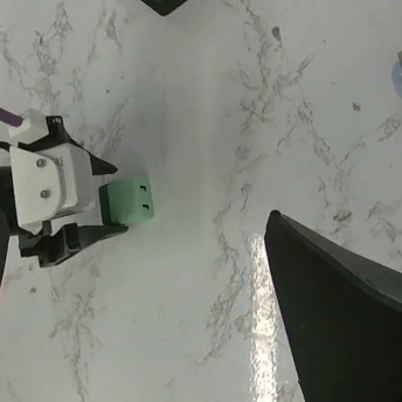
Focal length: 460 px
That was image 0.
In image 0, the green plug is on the left.
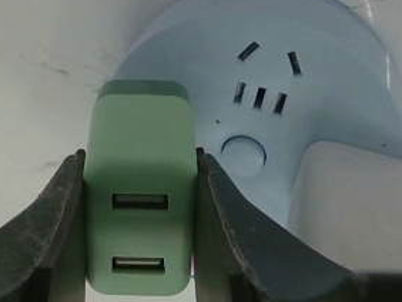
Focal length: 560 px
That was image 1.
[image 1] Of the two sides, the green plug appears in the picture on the left.
